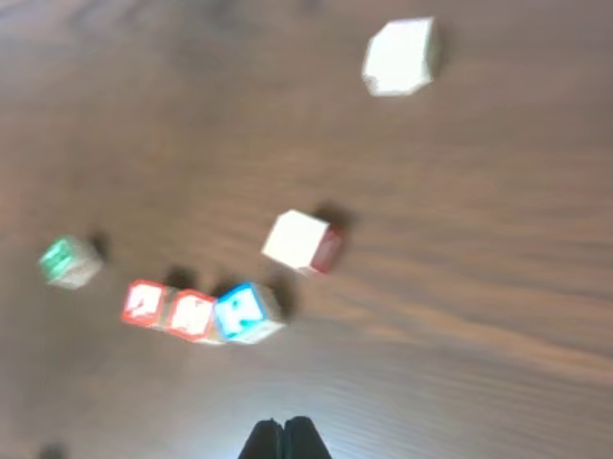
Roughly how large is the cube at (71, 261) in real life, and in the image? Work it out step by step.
Actual size: about 4.5 cm
Opposite edges: (50, 283), (88, 245)
Size in pixels = sqrt((88 - 50)^2 + (283 - 245)^2) = 54 px
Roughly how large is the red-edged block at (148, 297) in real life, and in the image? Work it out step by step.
Actual size: about 3.2 cm
Opposite edges: (139, 325), (153, 283)
Size in pixels = sqrt((153 - 139)^2 + (325 - 283)^2) = 44 px
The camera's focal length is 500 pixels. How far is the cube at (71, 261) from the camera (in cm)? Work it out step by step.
Depth = focal length * actual size / size in pixels = 500 * 4.5 / 54 = 41.7 cm
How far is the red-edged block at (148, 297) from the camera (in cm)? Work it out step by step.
Depth = focal length * actual size / size in pixels = 500 * 3.2 / 44 = 36.4 cm
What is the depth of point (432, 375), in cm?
29.1
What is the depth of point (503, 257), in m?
0.287
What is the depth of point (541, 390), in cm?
26.4
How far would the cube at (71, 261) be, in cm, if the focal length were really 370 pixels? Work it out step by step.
Depth = focal length * actual size / size in pixels = 370 * 4.5 / 54 = 30.8 cm
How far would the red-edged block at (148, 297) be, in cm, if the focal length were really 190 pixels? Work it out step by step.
Depth = focal length * actual size / size in pixels = 190 * 3.2 / 44 = 13.8 cm
